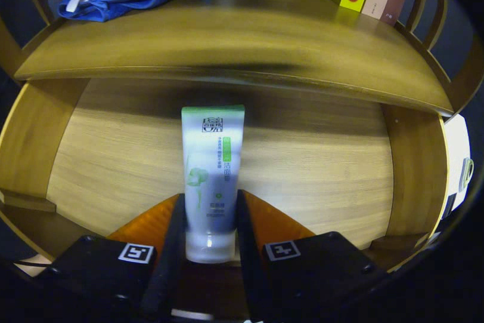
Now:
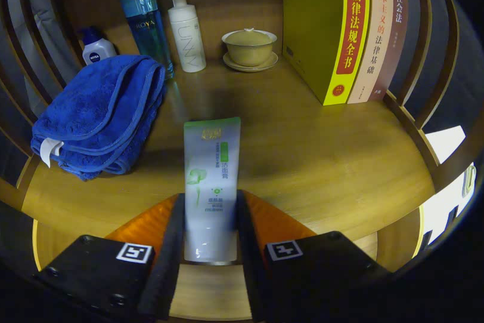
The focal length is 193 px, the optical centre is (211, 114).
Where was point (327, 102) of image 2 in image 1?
[343, 5]
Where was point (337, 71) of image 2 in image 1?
out of view
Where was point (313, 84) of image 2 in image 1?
out of view
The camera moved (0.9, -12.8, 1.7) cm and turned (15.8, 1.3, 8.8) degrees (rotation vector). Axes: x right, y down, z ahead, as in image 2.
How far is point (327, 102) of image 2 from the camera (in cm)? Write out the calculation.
Same point in image 1: (343, 5)
Lens distortion: too large to triangulate
Depth ≈ 20.4 cm
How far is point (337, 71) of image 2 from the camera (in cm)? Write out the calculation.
Same point in image 1: out of view, so can't triangulate
Depth ≈ 17.3 cm
